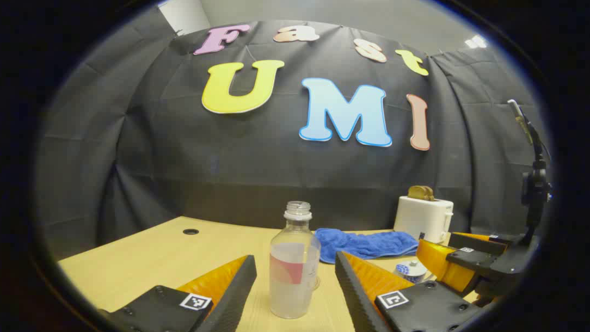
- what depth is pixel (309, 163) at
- 61.2 cm.
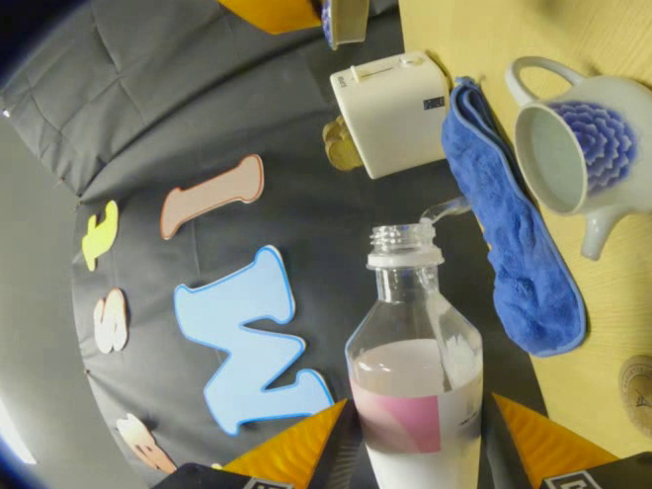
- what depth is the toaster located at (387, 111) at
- 39.5 cm.
